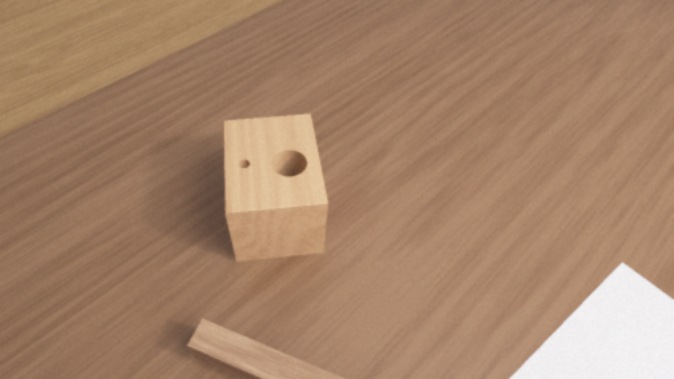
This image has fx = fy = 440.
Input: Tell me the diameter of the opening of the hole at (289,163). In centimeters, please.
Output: ~2 centimeters
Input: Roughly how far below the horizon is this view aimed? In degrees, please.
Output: ~51 degrees
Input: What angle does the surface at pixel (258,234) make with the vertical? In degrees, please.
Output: ~0 degrees
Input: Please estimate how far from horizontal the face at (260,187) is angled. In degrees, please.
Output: ~0 degrees
